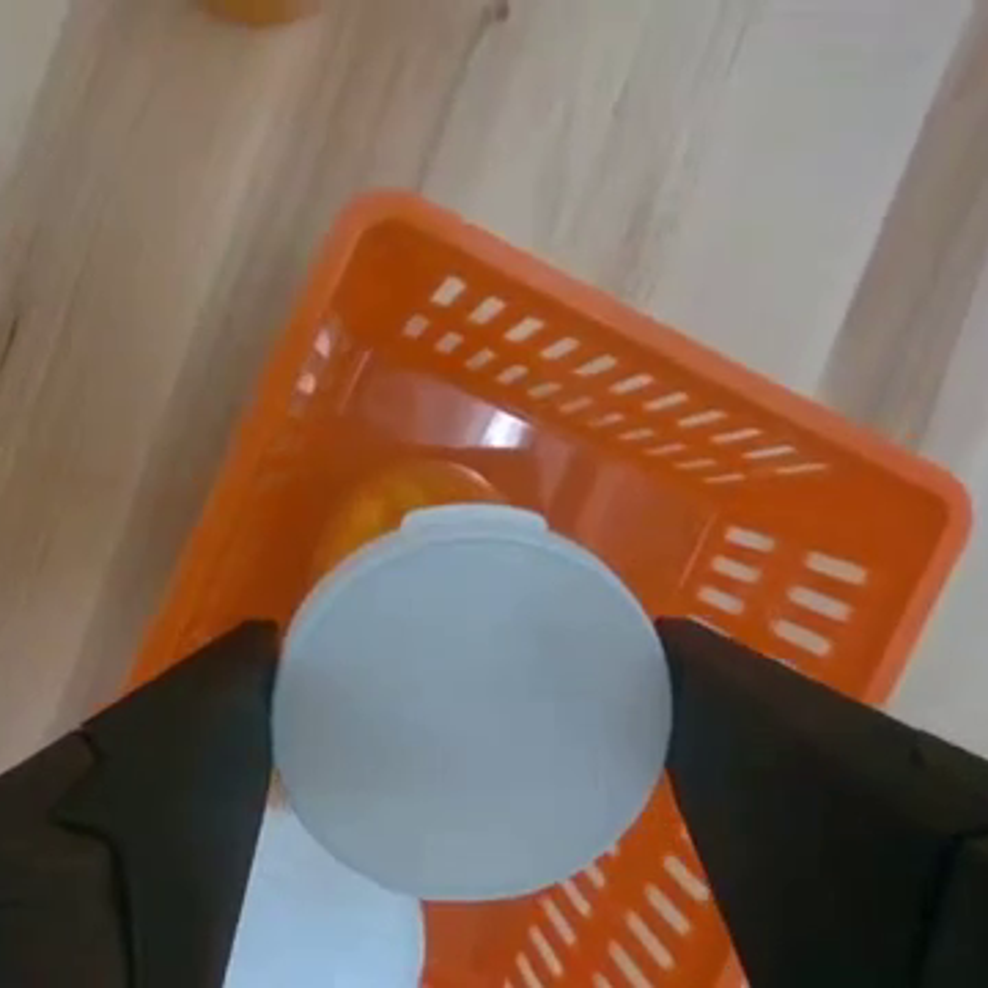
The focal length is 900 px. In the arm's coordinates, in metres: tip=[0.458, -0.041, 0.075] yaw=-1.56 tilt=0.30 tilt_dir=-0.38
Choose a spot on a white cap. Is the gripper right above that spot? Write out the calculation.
White cap: pixel (467, 706)
Going straight down, the gripper lands at: (463, 650)
Offset right in the picture ≈ -0.002 m
Offset up in the picture ≈ -0.003 m
Picture right, in the arm's axes = (cos(yaw), sin(yaw)) = (cos(-1.56), sin(-1.56)) = (0.011, -1.000)
Picture up, in the arm's axes = (-sin(yaw), cos(yaw)) = (1.000, 0.011)
Move = offset right × picture right + offset up × picture up = -0.002 × (0.011, -1.000) + (-0.003) × (1.000, 0.011) = (-0.003, 0.002) m
New position = tip + move = (0.458, -0.041) + (-0.003, 0.002) = (0.455, -0.039) m
Distance to move = √((-0.003)² + 0.002²) = 0.004 m
Lined up (within 0.02 m)? 0.004 < 0.02, so yes
